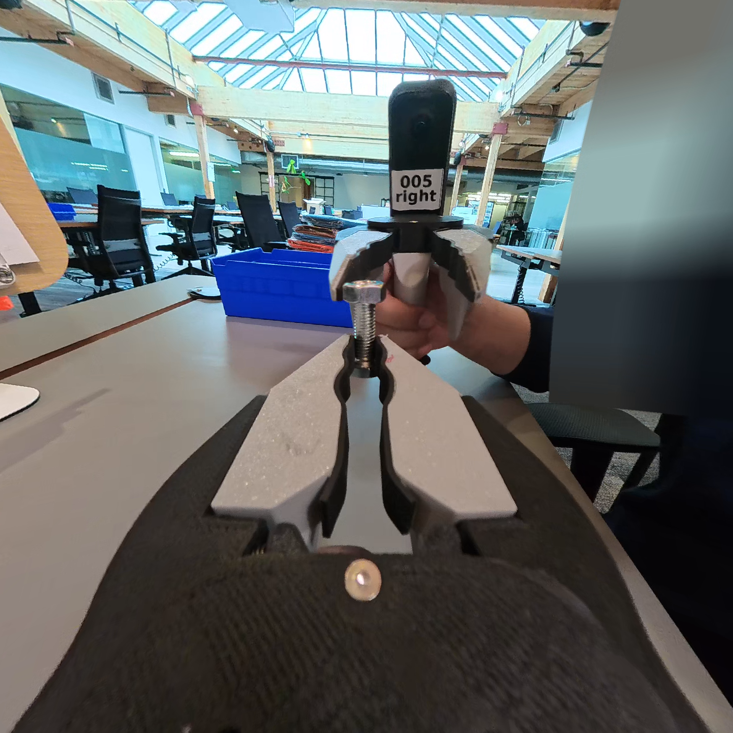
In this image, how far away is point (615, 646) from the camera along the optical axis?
46 mm

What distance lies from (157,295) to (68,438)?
50.1 centimetres

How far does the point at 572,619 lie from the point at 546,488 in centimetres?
2.7

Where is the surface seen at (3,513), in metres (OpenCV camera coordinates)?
(-0.232, 0.094, 0.197)

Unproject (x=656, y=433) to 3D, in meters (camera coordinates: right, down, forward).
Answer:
(0.421, 0.098, 0.446)

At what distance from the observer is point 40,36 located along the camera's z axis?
438.9 centimetres

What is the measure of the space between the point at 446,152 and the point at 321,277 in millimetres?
321

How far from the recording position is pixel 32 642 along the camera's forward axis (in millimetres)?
142

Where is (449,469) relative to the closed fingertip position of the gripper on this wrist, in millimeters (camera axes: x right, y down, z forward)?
(20, 39, -80)

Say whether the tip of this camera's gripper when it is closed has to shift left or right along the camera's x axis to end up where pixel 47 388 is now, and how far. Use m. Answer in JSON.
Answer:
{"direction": "left", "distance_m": 0.335}

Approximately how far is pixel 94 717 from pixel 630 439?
1.840 feet

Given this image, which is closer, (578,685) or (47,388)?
(578,685)

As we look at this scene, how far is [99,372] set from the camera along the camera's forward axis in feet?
1.19

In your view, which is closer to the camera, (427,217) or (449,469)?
(449,469)

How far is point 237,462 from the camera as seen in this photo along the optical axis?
74 mm

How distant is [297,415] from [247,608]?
0.05 m

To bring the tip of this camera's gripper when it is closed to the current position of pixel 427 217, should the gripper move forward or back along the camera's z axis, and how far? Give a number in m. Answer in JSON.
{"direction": "forward", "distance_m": 0.088}

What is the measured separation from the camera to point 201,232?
3555 mm

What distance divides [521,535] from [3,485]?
0.33 metres

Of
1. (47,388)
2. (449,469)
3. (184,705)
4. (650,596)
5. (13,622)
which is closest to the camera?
(184,705)

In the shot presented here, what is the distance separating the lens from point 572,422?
1.462ft

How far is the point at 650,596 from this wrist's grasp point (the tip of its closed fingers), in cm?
22.3

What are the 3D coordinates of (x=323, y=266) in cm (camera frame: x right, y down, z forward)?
(-9.9, -23.0, 70.6)

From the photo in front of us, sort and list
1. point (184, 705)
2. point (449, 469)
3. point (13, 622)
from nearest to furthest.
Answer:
point (184, 705) → point (449, 469) → point (13, 622)

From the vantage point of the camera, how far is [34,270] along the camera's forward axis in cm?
27.4

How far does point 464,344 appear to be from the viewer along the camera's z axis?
1.109ft

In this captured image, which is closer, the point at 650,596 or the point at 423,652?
the point at 423,652
